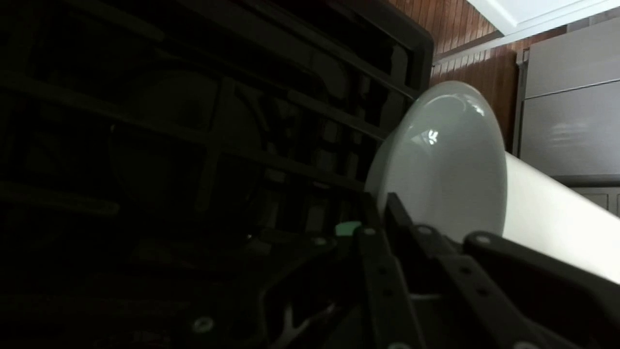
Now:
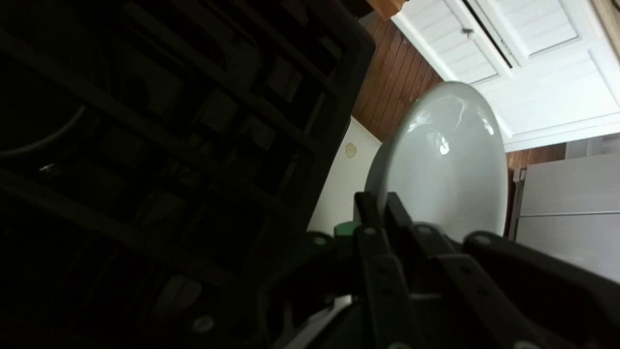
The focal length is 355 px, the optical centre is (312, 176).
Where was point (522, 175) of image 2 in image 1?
[525, 56]
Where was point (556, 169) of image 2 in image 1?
[559, 44]
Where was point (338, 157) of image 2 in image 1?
hidden
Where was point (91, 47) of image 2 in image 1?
[248, 117]
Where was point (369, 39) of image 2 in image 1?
[429, 39]
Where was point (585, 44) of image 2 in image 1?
out of view
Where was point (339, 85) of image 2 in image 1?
[414, 90]
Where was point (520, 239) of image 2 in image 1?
[526, 121]
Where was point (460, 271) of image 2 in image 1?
on the gripper
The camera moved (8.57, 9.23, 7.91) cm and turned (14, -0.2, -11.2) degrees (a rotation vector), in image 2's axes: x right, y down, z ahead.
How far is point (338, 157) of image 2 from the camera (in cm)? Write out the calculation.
Same point in image 1: hidden, so can't triangulate
Depth by eye ≈ 30.7 cm
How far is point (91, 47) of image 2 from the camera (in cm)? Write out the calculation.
Same point in image 1: (248, 117)
Lens distortion: small
With the camera's turn undone = (248, 117) rotated by (-14, 0.2, 11.2) degrees = (254, 193)
Disparity in x = 254 - 91 = 163 px
Pixels from centre = 254 - 312 = -58 px
Depth = (focal length · move right - pixels from centre · move ahead) / disparity = (355 · 8.57 - (-58) · 7.91) / 163 = (3042.35 - (-458.78)) / 163 = 3501.13 / 163 = 21.5 cm
